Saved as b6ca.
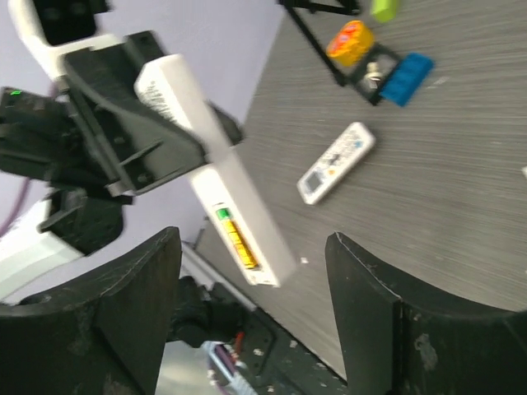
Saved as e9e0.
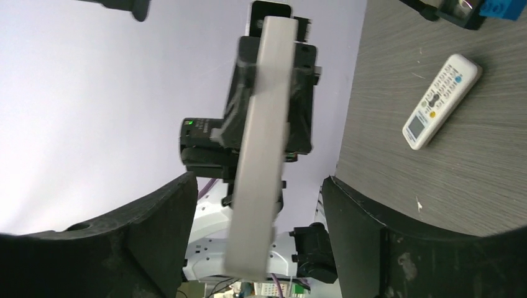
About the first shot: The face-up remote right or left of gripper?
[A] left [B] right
[B] right

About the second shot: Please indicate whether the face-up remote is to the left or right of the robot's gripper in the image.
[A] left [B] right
[B] right

